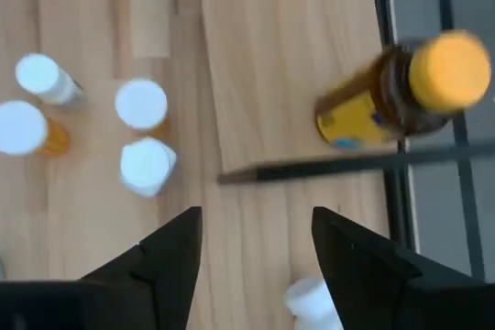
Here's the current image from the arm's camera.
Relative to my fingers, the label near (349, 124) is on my right.
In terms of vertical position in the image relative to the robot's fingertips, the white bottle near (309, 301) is further down.
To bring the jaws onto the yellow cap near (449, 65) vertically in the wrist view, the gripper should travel 5.0 cm up.
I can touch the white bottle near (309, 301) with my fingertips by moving 6.4 cm right, 16.8 cm down and 12.9 cm forward.
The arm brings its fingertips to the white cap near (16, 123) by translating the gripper 18.9 cm left, 0.4 cm up and 14.5 cm forward.
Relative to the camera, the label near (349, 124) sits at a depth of 25.7 cm.
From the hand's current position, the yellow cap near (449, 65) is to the right.
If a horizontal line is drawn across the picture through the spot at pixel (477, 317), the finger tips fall above it.
